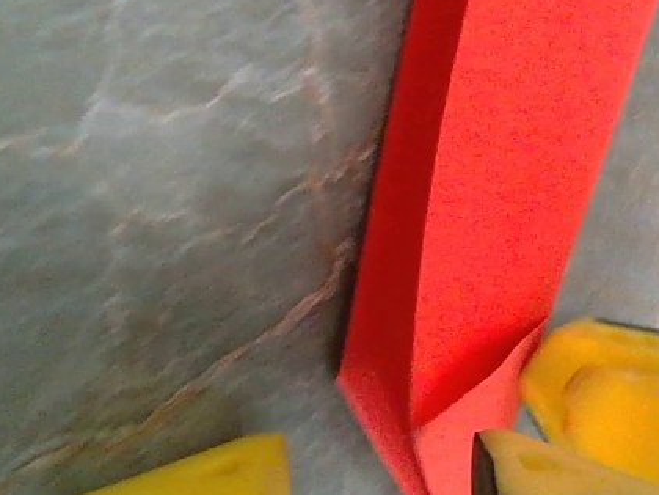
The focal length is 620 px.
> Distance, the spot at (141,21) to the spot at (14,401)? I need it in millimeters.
40 mm
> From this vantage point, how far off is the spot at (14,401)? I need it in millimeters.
65 mm
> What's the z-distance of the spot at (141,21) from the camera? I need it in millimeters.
62 mm
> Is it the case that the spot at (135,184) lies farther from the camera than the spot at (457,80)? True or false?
False
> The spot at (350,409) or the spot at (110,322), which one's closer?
The spot at (110,322)
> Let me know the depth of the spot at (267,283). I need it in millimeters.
87 mm
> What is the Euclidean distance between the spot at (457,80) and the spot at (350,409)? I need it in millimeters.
61 mm
